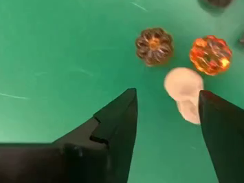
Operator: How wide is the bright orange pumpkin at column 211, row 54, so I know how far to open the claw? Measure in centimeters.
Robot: 2
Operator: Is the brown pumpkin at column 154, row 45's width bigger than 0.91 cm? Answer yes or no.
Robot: yes
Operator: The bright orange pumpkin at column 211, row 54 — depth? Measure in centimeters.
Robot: 11
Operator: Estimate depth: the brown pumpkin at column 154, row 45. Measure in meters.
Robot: 0.12
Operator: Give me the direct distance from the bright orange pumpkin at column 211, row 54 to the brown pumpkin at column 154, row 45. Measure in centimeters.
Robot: 3
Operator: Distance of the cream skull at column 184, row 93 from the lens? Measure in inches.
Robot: 5
